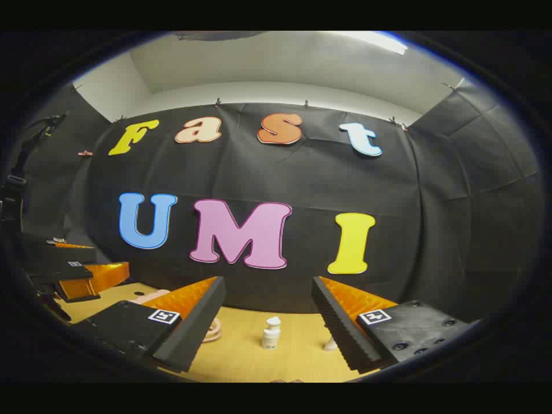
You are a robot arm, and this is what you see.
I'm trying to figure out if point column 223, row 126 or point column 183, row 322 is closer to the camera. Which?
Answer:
The nearer one is point column 183, row 322.
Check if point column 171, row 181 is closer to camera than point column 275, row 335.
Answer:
nope
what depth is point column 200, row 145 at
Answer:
Looks like 69.8cm.
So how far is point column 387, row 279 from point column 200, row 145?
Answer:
I get 111.3cm.
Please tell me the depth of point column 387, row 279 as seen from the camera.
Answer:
About 60.8cm.
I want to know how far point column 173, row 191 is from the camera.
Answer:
Point column 173, row 191 sits about 65.5cm away.
